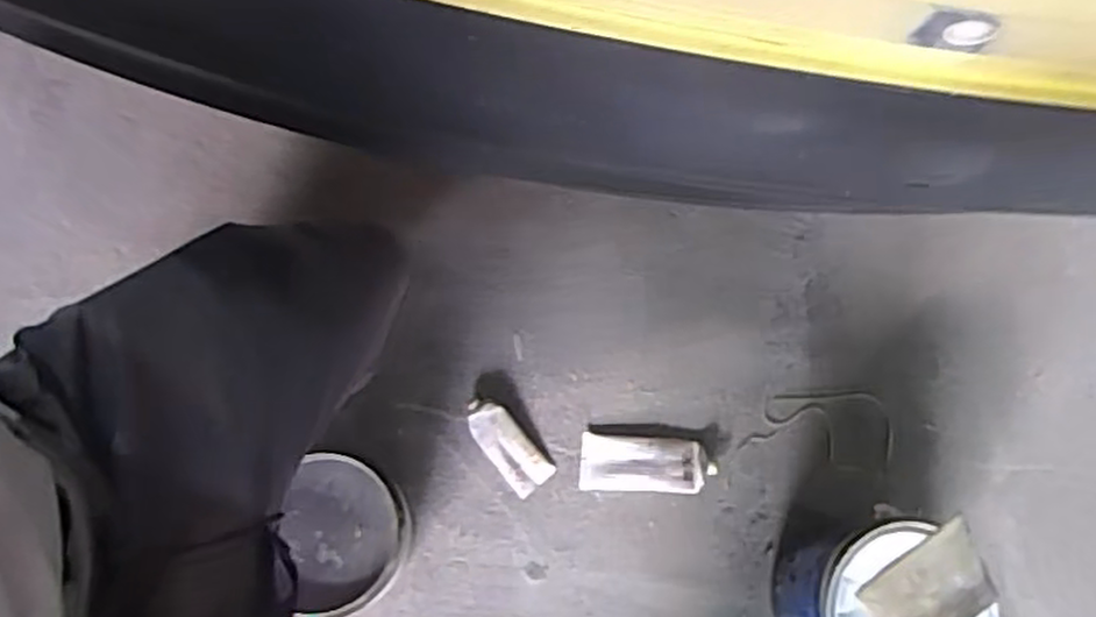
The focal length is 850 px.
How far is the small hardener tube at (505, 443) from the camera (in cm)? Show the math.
Opposite edges: (470, 402), (541, 486)
Actual size ≈ 11.5 cm
Apparent size = √((541 − 470)² + (486 − 402)²) = 110 px
Depth = focal length × actual size / apparent size = 850 × 11.5 / 110 = 88.9 cm
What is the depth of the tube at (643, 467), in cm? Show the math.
Opposite edges: (579, 461), (707, 466)
Actual size ≈ 13.4 cm
Apparent size = √((707 − 579)² + (466 − 461)²) = 128 px
Depth = focal length × actual size / apparent size = 850 × 13.4 / 128 = 89.0 cm
